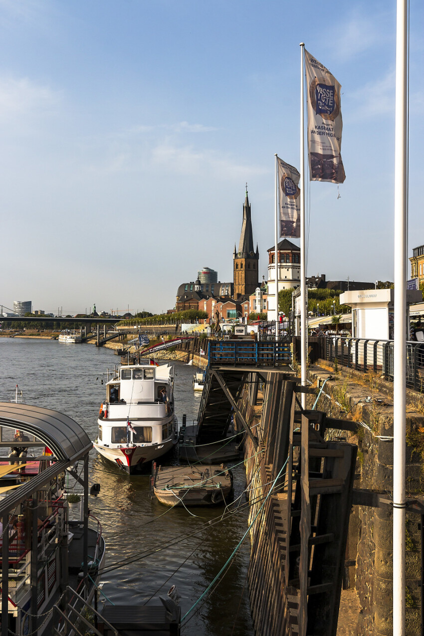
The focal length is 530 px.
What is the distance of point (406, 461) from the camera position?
835 centimetres

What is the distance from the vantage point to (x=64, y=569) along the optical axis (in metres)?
10.8

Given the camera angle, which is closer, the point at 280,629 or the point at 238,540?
the point at 280,629

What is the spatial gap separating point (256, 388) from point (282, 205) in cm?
1191

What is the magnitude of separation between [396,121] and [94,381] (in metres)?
64.4

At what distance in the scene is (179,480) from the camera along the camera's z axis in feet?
72.2

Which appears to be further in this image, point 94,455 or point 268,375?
point 94,455

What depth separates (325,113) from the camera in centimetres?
1397

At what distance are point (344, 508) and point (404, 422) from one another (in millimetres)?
1709

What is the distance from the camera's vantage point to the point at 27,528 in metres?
9.09

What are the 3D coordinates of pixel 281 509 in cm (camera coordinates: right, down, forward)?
(166, 457, 1266)

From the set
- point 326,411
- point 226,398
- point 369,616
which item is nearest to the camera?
point 369,616

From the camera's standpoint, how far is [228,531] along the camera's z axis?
63.4ft

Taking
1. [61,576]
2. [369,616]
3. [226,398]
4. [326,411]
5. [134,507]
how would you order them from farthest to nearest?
[226,398], [134,507], [326,411], [61,576], [369,616]

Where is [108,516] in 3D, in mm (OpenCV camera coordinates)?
(-4083, 7811, 20922)

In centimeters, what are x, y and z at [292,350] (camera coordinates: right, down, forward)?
(363, 148, 2388)

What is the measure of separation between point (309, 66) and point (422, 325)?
20221 mm

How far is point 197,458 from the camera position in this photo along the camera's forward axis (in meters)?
26.6

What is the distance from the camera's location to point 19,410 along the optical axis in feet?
33.7

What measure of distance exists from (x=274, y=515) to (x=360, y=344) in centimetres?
734

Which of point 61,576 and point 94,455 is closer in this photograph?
point 61,576

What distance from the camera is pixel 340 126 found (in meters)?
14.3

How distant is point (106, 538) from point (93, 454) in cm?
1373
